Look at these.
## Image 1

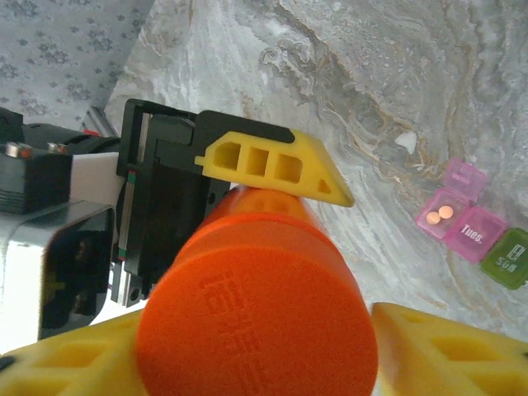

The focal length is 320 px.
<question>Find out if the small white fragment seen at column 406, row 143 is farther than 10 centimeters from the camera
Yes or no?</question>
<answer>yes</answer>
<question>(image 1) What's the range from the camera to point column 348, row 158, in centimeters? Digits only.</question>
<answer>34.1</answer>
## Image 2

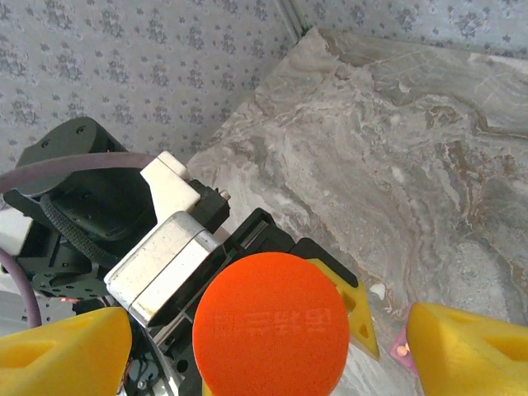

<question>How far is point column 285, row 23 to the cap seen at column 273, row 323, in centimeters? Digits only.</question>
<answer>87.8</answer>
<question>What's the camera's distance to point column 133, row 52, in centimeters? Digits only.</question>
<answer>65.0</answer>
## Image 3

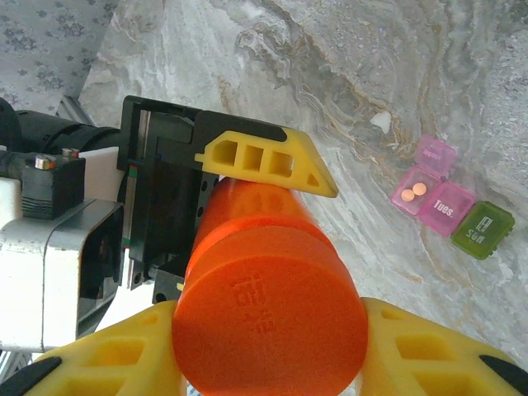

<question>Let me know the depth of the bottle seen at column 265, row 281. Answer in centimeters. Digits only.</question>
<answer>7.2</answer>
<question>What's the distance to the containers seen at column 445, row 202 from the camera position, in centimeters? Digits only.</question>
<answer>26.2</answer>
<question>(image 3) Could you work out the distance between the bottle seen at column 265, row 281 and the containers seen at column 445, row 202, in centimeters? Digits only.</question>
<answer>24.1</answer>
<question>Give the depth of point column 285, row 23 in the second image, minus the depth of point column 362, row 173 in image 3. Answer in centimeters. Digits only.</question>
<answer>50.4</answer>
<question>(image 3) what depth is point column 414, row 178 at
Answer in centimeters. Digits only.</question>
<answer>27.8</answer>
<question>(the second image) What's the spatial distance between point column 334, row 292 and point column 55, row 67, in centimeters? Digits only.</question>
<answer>68.8</answer>
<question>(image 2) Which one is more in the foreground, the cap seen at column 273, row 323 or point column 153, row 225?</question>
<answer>cap seen at column 273, row 323</answer>
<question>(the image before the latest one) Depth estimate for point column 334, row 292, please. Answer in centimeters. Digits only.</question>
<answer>10.3</answer>
